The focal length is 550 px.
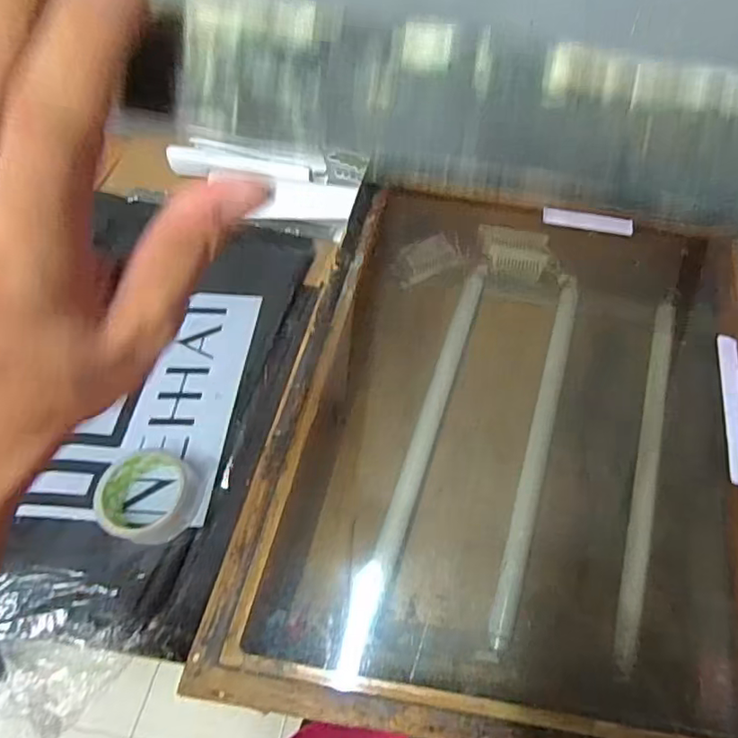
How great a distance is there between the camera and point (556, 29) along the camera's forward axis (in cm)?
60.1

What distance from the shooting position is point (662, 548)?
1.995ft

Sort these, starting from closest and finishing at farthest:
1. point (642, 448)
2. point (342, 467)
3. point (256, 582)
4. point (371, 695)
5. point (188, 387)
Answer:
1. point (371, 695)
2. point (256, 582)
3. point (642, 448)
4. point (342, 467)
5. point (188, 387)

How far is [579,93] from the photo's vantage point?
0.137 metres

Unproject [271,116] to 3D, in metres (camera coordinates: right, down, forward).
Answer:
(-0.026, -0.073, 0.161)

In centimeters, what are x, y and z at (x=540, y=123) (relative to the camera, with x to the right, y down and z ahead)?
(4.8, -6.8, 14.3)

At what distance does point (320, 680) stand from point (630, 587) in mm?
308

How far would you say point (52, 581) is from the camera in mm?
629

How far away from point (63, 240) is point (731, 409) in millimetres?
584

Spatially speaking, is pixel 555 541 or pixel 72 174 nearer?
pixel 72 174

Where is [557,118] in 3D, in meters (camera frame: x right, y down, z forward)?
(0.053, -0.070, 0.141)

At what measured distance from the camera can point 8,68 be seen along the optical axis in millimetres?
143

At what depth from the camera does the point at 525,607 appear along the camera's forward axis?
1.893 ft

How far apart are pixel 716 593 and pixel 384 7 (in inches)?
30.46

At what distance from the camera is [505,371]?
70.6cm

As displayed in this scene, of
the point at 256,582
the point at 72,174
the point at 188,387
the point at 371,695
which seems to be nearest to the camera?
the point at 72,174

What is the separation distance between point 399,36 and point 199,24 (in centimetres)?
5.6

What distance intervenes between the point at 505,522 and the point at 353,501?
0.177 m

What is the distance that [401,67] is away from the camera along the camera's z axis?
0.147 metres

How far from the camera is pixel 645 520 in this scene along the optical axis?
0.558 m

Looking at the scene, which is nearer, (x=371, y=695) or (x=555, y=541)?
(x=371, y=695)

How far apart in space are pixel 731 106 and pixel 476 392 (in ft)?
1.907

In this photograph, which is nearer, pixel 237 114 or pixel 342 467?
pixel 237 114
